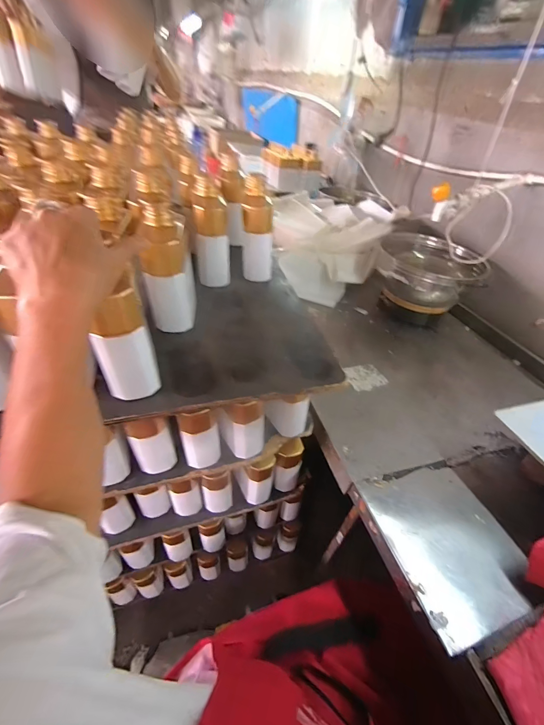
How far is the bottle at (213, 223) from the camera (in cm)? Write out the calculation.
Edge pixels: (205, 173), (216, 288)
Physical size ~ 19.8 cm
Size in the image = sqrt((216 - 205)**2 + (288 - 173)**2) = 116 px
Focal length ~ 320 px
Distance from the camera = focal length * physical size / size in the image = 320 * 19.8 / 116 = 54.6 cm
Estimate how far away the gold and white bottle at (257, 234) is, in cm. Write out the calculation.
Edge pixels: (256, 174), (256, 282)
Physical size ~ 19.7 cm
Size in the image = 282 - 174 = 108 px
Distance from the camera = focal length * physical size / size in the image = 320 * 19.7 / 108 = 58.4 cm
